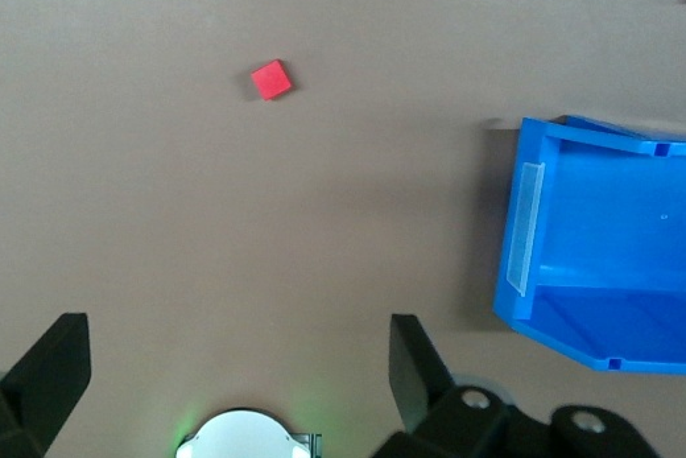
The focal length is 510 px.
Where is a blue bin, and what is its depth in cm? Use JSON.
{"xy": [595, 261], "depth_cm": 63.8}
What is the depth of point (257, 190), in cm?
63.4
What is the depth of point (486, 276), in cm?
65.0
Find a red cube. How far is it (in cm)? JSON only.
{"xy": [271, 77], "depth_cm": 57.5}
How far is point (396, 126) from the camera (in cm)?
61.3
